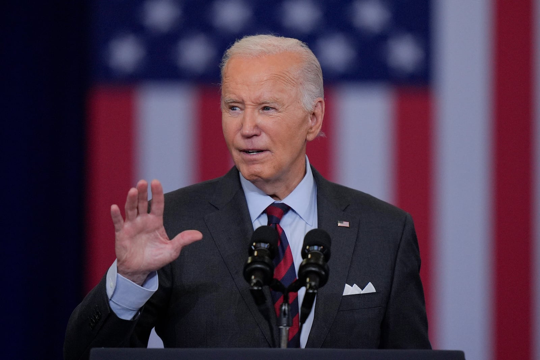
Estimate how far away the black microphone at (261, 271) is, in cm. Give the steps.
Opposite edges: (268, 225), (256, 303)
Physical size across the view ≈ 12.0 cm
Size in the image = sqrt((268 - 256)^2 + (303 - 225)^2) = 79 px
Focal length ≈ 5490 px
Depth = focal length * physical size / size in the image = 5490 * 12.0 / 79 = 833.9 cm
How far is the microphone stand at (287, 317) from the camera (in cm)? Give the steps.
Opposite edges: (283, 284), (281, 348)
Physical size across the view ≈ 9.7 cm
Size in the image = sqrt((283 - 281)^2 + (348 - 284)^2) = 64 px
Depth = focal length * physical size / size in the image = 5490 * 9.7 / 64 = 832.1 cm
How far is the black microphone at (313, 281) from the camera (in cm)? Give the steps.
Opposite edges: (311, 229), (302, 325)
Physical size across the view ≈ 14.7 cm
Size in the image = sqrt((311 - 302)^2 + (325 - 229)^2) = 96 px
Depth = focal length * physical size / size in the image = 5490 * 14.7 / 96 = 840.7 cm
